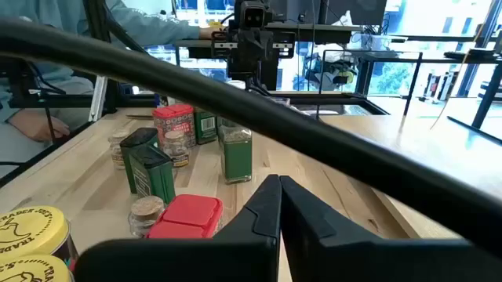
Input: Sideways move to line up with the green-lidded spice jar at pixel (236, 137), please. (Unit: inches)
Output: 1.5 in left
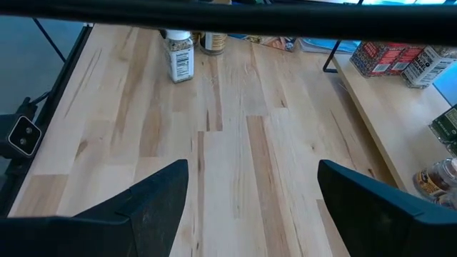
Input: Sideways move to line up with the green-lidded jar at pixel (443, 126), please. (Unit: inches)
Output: 13.4 in right
